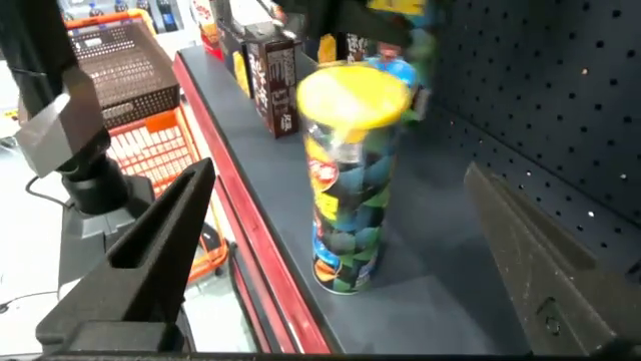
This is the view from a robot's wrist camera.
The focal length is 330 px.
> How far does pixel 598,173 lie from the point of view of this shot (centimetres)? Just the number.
34.3
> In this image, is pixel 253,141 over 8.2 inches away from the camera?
Yes
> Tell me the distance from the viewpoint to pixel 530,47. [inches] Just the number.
14.8
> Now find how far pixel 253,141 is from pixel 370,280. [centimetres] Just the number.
25.2
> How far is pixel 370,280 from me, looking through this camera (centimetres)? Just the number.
33.7
